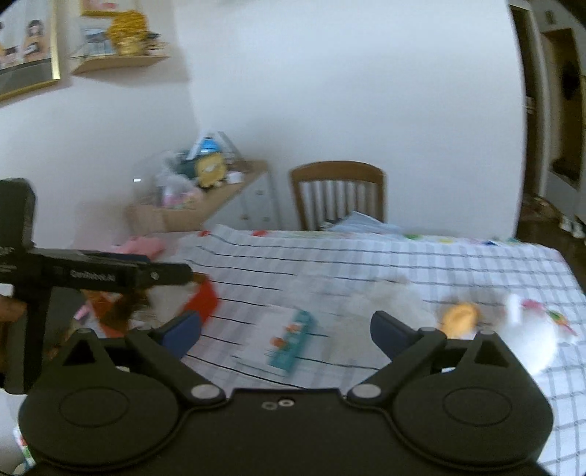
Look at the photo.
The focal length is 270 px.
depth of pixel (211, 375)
366 mm

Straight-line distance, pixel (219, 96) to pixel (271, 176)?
509 mm

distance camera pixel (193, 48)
1075 mm

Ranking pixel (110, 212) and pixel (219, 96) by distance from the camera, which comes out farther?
Pixel (219, 96)

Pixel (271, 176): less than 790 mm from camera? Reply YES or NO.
NO

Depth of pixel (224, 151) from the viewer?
1308 mm

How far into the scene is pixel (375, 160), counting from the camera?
1160 mm

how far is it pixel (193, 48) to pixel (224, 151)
616 mm

